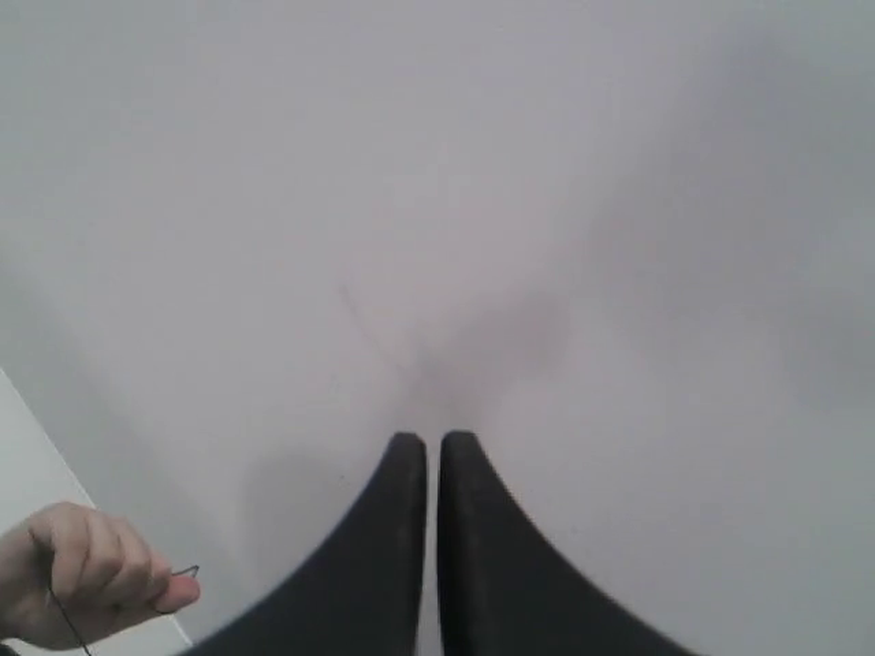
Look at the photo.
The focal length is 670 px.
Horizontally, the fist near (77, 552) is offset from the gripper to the left.
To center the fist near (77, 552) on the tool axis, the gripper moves 211 millimetres to the left and 213 millimetres down.
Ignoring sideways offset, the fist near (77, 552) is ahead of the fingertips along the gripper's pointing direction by 229 millimetres.
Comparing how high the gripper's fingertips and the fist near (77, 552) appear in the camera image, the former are higher.
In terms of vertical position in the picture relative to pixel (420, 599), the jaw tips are further up.
